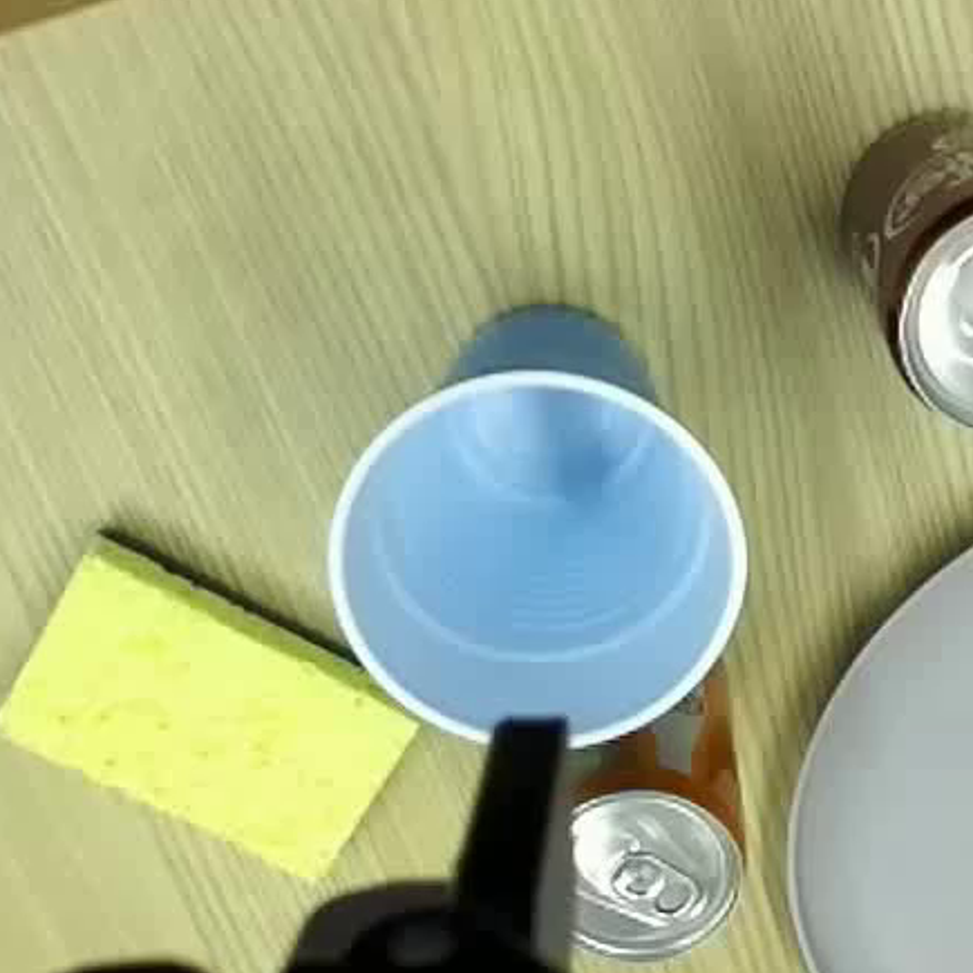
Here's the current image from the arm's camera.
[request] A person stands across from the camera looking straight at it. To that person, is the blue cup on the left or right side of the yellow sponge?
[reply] left
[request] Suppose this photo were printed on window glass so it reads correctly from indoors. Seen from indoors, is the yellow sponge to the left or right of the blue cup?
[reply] left
